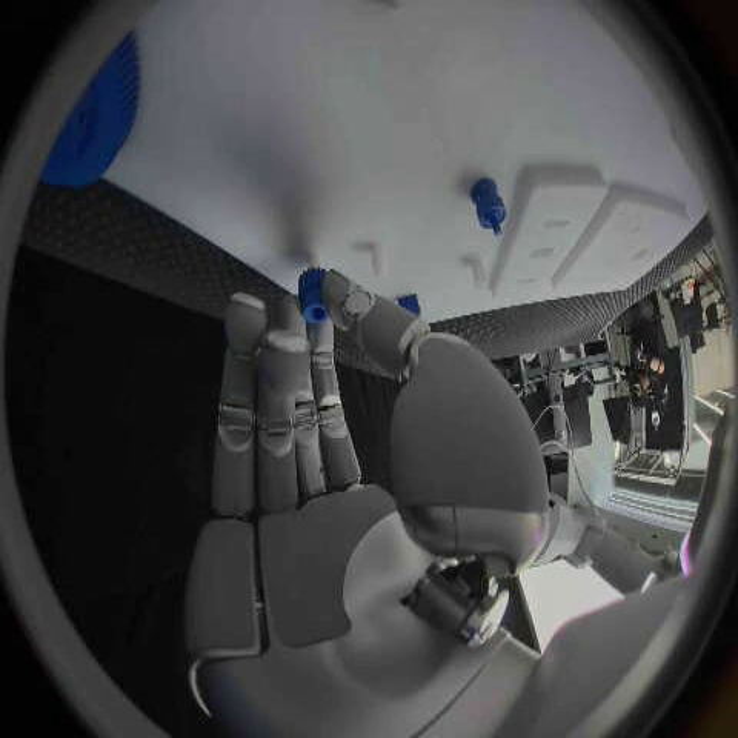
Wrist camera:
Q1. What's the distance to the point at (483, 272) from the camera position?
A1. 12.8cm

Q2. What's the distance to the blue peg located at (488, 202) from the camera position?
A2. 7.1cm

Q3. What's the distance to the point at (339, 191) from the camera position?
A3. 8.1cm

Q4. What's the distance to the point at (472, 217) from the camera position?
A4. 9.4cm

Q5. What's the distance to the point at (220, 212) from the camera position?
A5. 7.7cm

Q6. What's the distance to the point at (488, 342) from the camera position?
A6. 35.8cm

